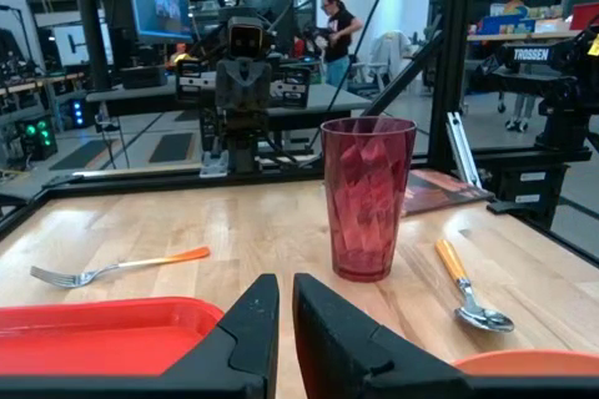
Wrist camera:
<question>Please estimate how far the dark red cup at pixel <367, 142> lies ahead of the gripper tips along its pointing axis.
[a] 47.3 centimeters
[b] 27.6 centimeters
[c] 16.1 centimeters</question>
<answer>b</answer>
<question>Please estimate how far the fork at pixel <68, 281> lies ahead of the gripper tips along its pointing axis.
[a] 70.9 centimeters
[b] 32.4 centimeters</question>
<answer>b</answer>
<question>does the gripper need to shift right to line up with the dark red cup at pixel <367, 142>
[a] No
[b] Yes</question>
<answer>b</answer>
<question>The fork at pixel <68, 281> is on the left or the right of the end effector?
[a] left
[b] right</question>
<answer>a</answer>
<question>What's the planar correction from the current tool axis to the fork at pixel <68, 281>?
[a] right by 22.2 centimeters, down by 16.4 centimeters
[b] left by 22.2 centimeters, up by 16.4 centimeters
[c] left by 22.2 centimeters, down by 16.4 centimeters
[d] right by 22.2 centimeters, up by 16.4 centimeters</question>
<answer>c</answer>
